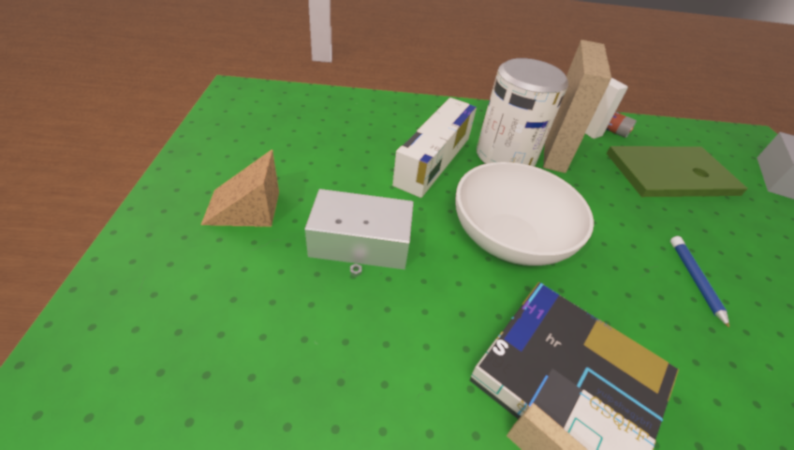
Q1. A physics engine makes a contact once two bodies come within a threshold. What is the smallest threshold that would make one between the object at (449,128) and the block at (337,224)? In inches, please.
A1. 2 inches

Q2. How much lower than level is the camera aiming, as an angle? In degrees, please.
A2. 45 deg

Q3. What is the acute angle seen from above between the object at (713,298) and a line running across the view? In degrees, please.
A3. 88 deg

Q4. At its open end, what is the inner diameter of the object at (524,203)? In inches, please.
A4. 5 inches

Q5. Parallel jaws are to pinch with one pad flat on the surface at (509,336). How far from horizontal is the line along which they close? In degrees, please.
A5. 90 deg

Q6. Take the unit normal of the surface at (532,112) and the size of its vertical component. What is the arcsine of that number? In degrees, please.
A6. 0 deg

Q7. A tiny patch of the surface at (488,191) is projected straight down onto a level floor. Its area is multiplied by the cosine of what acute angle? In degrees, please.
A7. 44 deg

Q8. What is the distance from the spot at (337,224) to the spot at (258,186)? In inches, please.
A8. 3 inches

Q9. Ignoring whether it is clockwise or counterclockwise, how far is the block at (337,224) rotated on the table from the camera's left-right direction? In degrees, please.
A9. 5 deg

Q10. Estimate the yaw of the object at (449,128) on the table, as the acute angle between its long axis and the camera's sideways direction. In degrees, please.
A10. 61 deg

